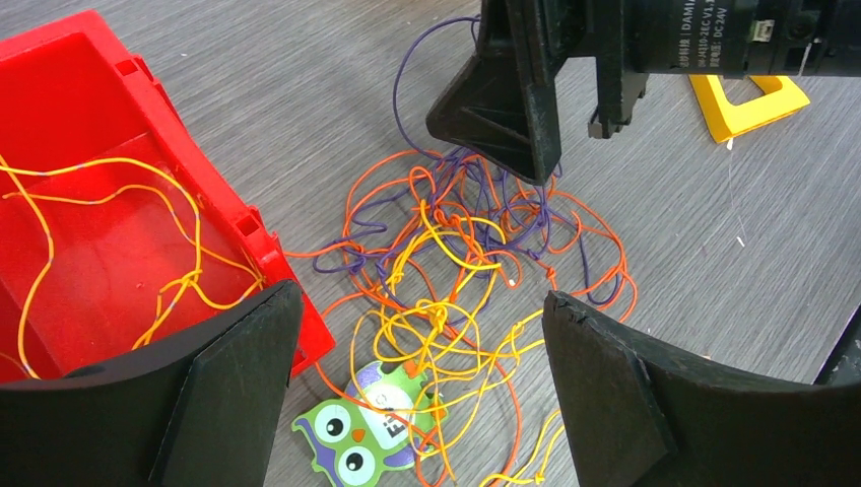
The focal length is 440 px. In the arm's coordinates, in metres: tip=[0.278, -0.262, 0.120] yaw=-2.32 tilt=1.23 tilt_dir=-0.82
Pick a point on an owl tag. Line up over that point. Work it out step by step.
Owl tag: at (356, 436)
Where the gripper would land: (389, 341)
Error right in the image ~ -0.017 m
Error up in the image ~ -0.048 m
Image right, in the arm's axes = (cos(yaw), sin(yaw)) = (cos(-2.32), sin(-2.32)) = (-0.681, -0.732)
Image up, in the arm's axes = (-sin(yaw), cos(yaw)) = (0.732, -0.681)
Move = error right * image right + error up * image up = -0.017 * (-0.681, -0.732) + (-0.048) * (0.732, -0.681) = (-0.024, 0.045) m
Goal = tip + move = (0.278, -0.262) + (-0.024, 0.045) = (0.254, -0.217) m
Distance to move = sqrt((-0.024)**2 + 0.045**2) = 0.051 m
Already lined up (within 0.02 m)? 0.051 >= 0.02, so no
